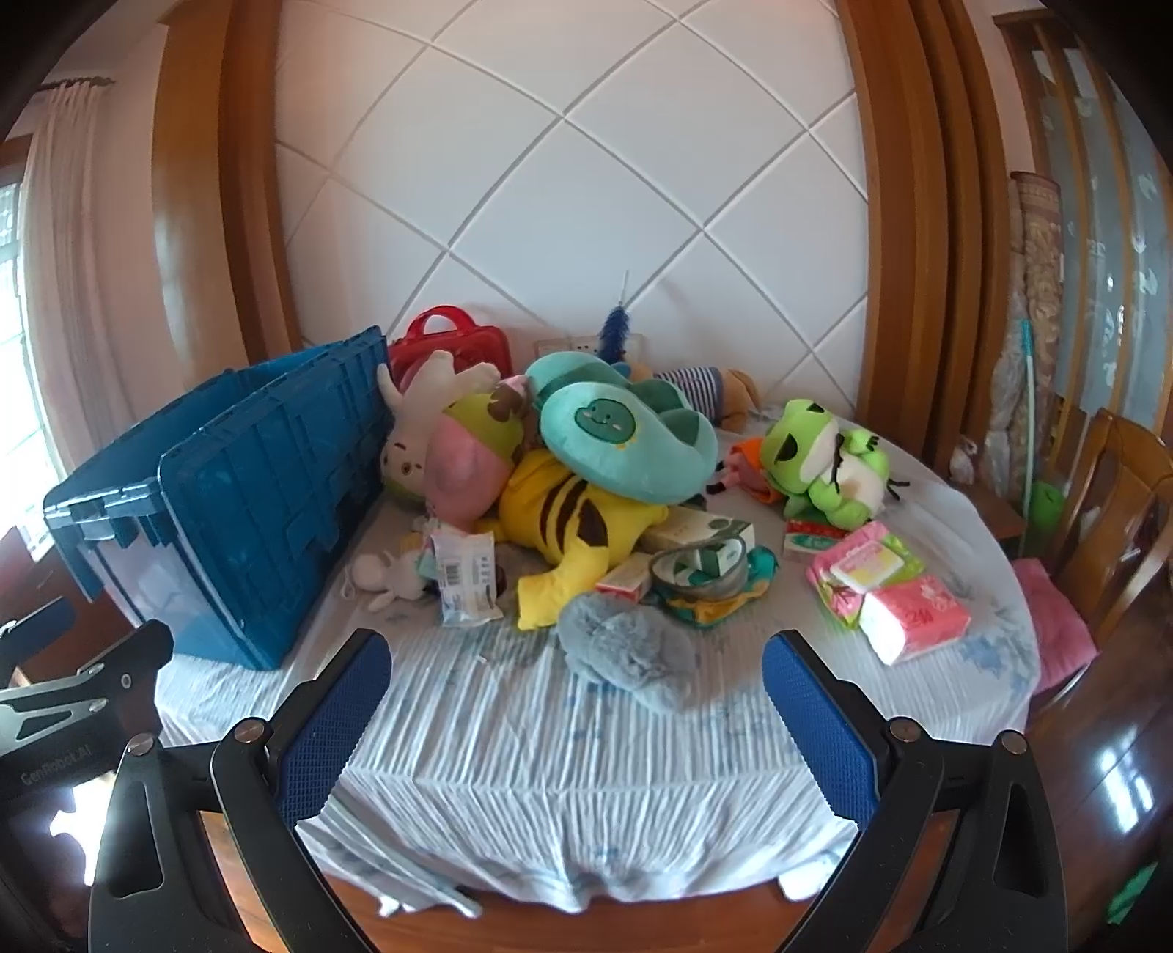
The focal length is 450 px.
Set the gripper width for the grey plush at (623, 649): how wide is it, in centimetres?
about 8.2 centimetres
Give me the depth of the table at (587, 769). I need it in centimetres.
about 35.7 centimetres
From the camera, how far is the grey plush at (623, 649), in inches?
about 15.1 inches
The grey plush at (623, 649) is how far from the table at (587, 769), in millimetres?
about 119 millimetres
